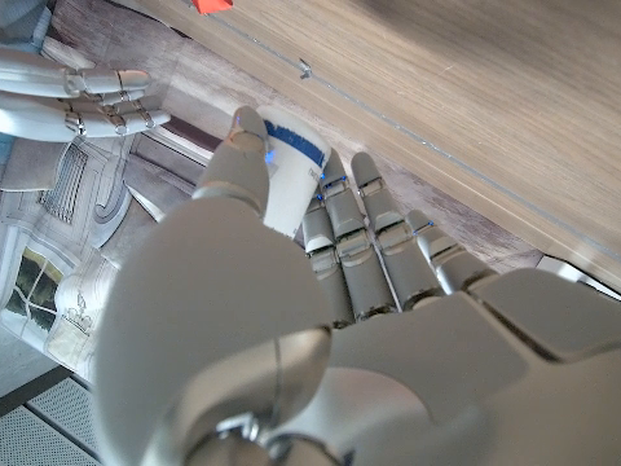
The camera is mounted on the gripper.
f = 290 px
Find the real distance, not the image one, between pixel (494, 245) and pixel (515, 241). Write numbers in words.
four centimetres
State how much farther from the camera pixel (73, 382) is than pixel (158, 65). Write numbers in words.
seventy-four centimetres
does the camera sit more than 6 centimetres from pixel (594, 75)
Write 1 for yes and 0 for no.
1
